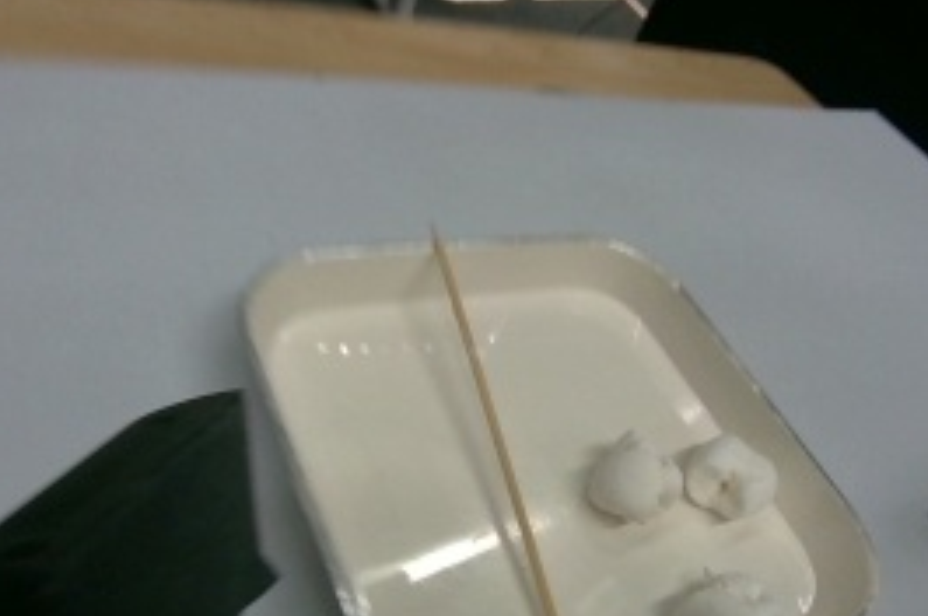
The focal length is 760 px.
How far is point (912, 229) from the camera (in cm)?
41.8
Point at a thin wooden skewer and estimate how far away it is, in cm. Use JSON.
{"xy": [439, 250], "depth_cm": 23.6}
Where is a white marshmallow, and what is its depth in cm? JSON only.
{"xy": [726, 470], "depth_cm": 22.1}
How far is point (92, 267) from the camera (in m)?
0.209
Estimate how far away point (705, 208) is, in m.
0.352
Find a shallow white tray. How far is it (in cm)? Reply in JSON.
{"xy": [607, 358], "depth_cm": 25.7}
